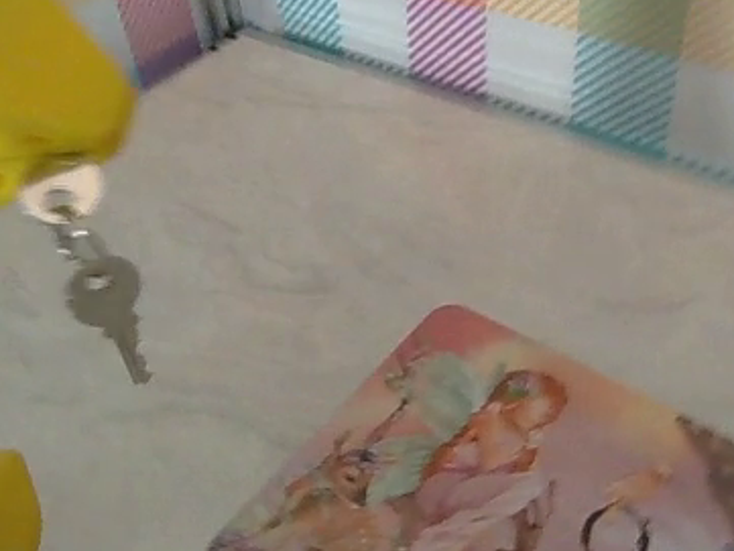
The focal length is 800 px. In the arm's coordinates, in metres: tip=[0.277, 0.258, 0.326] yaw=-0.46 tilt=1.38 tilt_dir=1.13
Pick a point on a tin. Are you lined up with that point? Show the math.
Tin: pixel (594, 533)
Going straight down, the gripper lands: below the image
Offset right in the image ≈ 0.048 m
Offset up in the image ≈ 0.120 m
Image right, in the arm's axes = (cos(yaw), sin(yaw)) = (cos(-0.46), sin(-0.46)) = (0.896, -0.444)
Image up, in the arm's axes = (-sin(yaw), cos(yaw)) = (0.444, 0.896)
Move = offset right × image right + offset up × image up = 0.048 × (0.896, -0.444) + 0.120 × (0.444, 0.896) = (0.096, 0.086) m
Goal = tip + move = (0.277, 0.258) + (0.096, 0.086) = (0.373, 0.344) m
Length of the move = √(0.096² + 0.086²) = 0.129 m
Lined up (within 0.02 m)? 0.129 ≥ 0.02, so no
